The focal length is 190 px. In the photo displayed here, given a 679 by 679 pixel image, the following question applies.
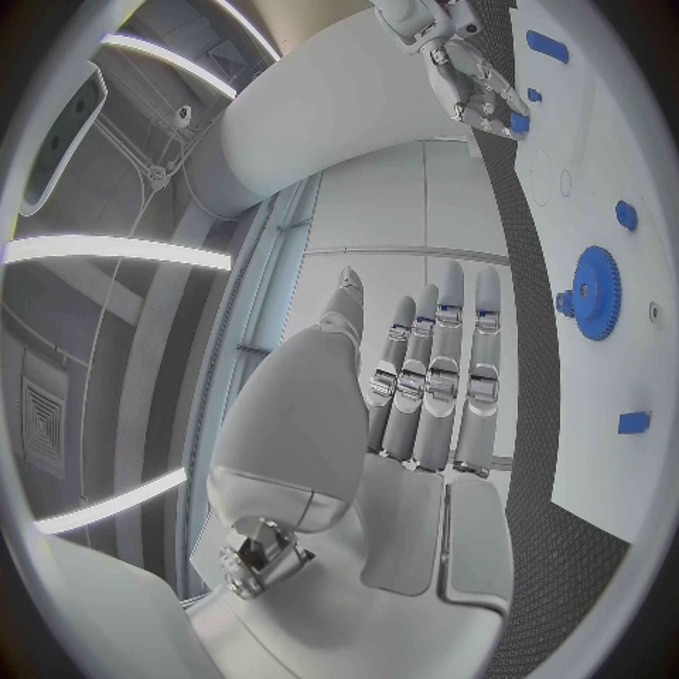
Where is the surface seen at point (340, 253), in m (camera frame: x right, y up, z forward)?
(-0.014, 0.479, 1.226)

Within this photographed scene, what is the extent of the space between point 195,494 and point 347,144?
281.3cm

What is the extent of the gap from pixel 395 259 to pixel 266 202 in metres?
1.776

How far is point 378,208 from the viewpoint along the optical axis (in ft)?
3.912

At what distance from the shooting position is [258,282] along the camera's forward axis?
6.678 ft

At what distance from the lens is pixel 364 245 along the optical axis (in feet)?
3.821

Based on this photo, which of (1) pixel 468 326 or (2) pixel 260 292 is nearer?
(1) pixel 468 326

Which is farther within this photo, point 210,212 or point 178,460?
point 210,212

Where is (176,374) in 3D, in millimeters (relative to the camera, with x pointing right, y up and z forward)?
(-1594, -234, 1431)

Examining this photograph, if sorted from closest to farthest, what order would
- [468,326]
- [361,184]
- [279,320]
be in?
[468,326] < [361,184] < [279,320]

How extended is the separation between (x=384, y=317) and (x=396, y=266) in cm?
26.3

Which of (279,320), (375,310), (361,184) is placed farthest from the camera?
(279,320)

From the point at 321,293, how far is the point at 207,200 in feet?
5.110

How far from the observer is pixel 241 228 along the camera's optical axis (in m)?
1.867

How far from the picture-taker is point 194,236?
1527 mm

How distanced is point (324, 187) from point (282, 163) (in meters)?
0.400

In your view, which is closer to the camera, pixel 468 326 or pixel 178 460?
pixel 468 326

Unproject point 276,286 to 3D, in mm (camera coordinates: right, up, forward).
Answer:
(-710, 495, 1969)

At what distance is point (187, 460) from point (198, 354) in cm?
81.4

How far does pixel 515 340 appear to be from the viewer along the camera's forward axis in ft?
2.434

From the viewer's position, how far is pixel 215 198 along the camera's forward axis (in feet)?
4.808

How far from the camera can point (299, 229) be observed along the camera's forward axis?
6.739ft

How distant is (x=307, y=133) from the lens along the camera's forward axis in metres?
1.031
